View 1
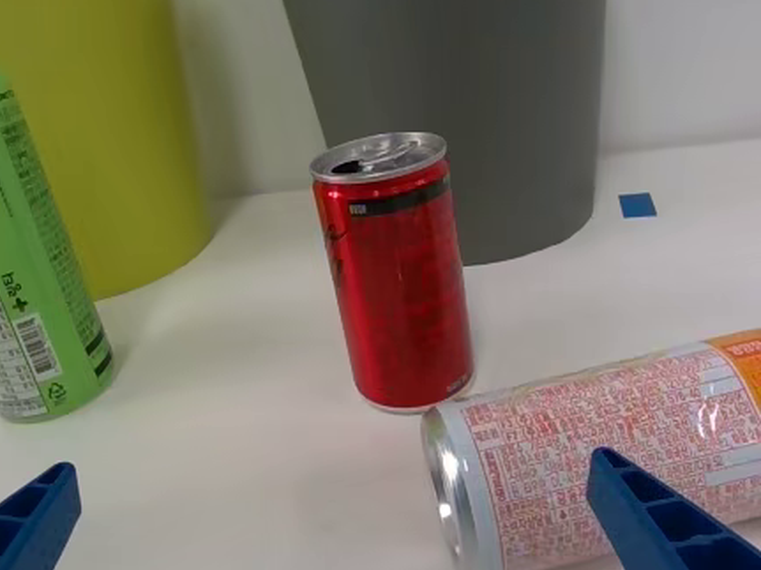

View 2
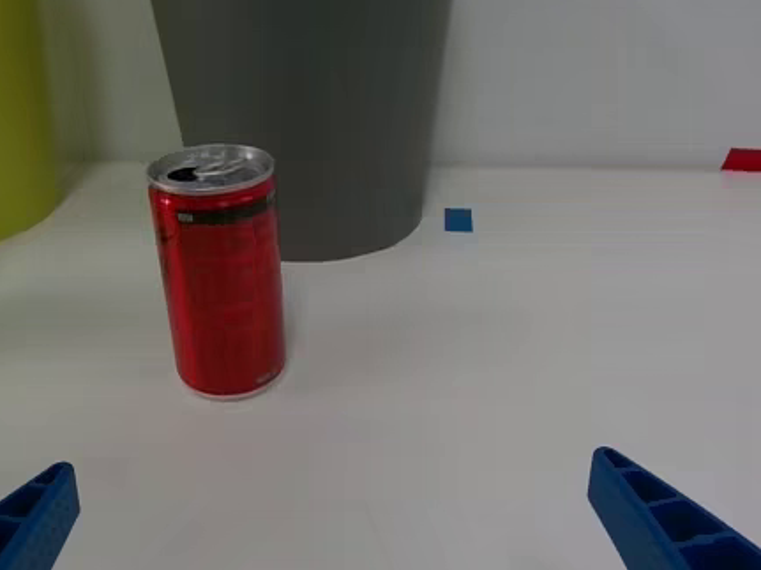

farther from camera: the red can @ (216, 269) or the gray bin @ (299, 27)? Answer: Looks like the gray bin.
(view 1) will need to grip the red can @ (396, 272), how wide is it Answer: Probably around 2.0 inches.
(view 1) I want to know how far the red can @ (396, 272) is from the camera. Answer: It's 10.1 inches away.
